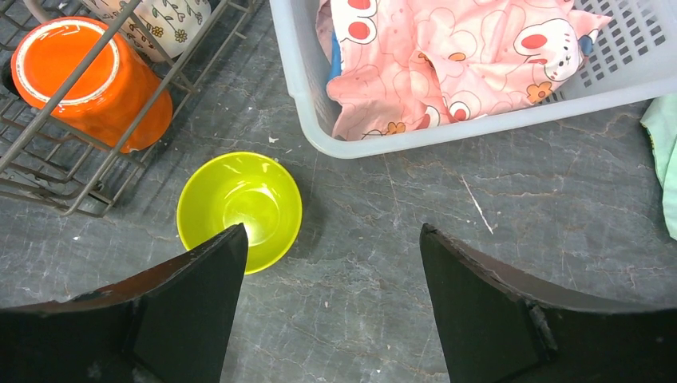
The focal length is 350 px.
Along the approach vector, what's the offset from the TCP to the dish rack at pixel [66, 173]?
15 centimeters

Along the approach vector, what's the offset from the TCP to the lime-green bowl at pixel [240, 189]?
15 centimeters

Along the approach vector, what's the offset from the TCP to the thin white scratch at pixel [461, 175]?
17 centimeters

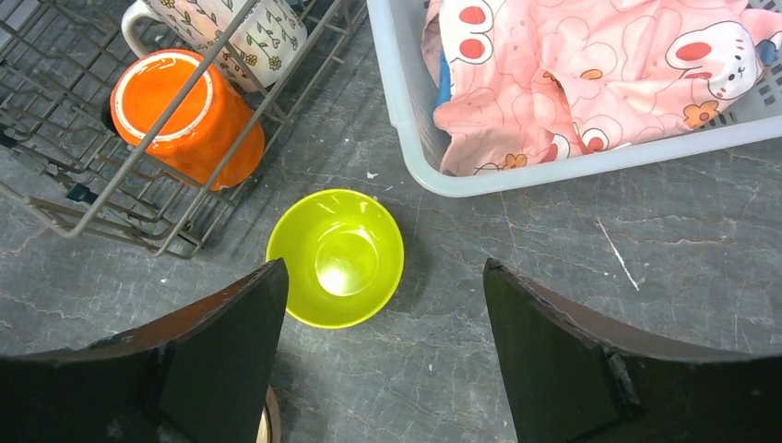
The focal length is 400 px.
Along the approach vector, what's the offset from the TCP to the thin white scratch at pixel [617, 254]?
11 centimeters

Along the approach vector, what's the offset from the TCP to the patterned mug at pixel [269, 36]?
25 centimeters

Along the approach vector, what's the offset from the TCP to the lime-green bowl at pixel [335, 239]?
14 centimeters

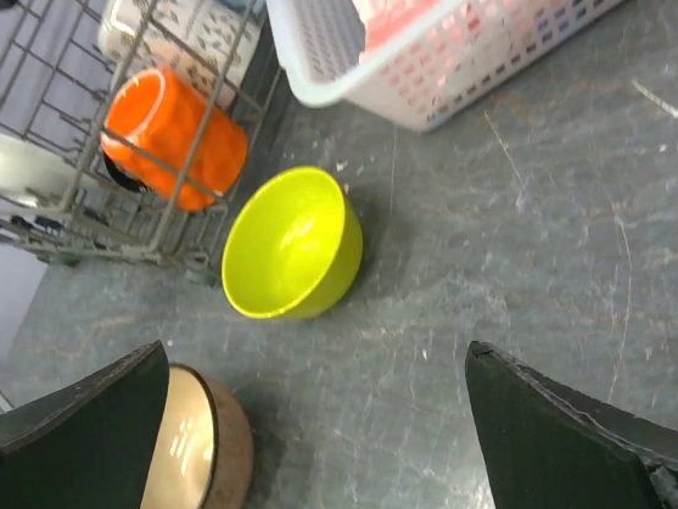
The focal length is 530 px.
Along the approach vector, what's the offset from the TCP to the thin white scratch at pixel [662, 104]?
18 centimeters

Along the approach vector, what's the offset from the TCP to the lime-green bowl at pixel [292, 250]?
21 centimeters

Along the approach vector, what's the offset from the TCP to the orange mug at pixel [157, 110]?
26 centimeters

